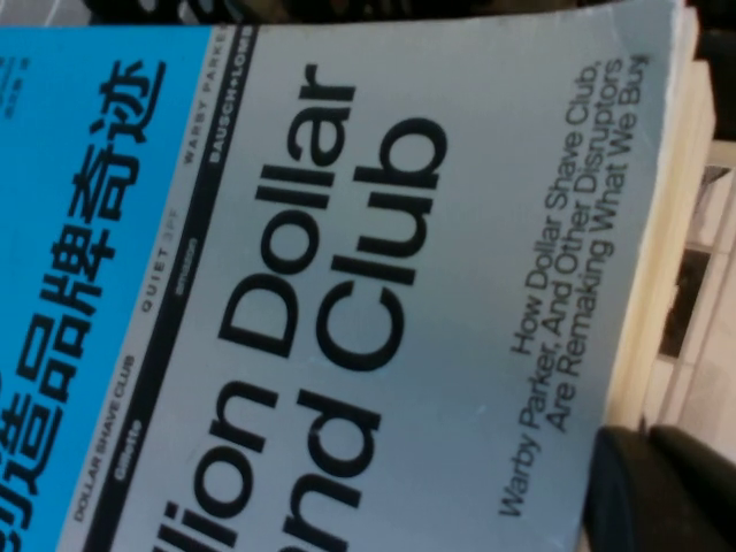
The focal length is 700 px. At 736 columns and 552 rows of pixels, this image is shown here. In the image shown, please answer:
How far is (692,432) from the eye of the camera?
0.15 meters

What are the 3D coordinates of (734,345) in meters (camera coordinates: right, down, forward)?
(0.078, 0.011, 0.150)

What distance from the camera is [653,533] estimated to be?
0.271ft

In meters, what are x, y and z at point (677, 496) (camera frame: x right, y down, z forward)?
(0.040, 0.026, 0.090)

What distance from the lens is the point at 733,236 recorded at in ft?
0.50

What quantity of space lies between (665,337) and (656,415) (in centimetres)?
1.8

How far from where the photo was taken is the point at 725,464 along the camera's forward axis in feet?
0.33

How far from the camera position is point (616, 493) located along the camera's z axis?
0.10 m

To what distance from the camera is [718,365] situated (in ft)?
0.49

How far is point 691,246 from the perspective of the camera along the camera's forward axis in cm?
15.7

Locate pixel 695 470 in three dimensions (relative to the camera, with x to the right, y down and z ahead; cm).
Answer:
(4.6, 2.5, 9.8)

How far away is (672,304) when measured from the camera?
15.8 centimetres

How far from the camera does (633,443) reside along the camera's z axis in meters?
0.11
